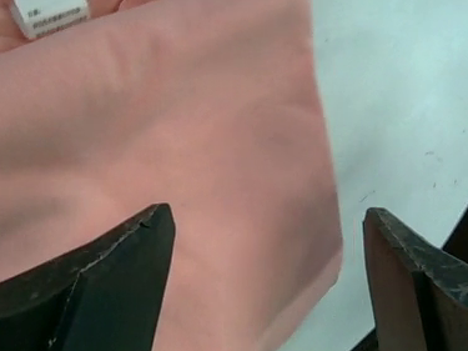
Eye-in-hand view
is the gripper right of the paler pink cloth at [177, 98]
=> yep
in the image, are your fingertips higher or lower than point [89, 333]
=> higher
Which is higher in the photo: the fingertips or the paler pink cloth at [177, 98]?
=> the paler pink cloth at [177, 98]
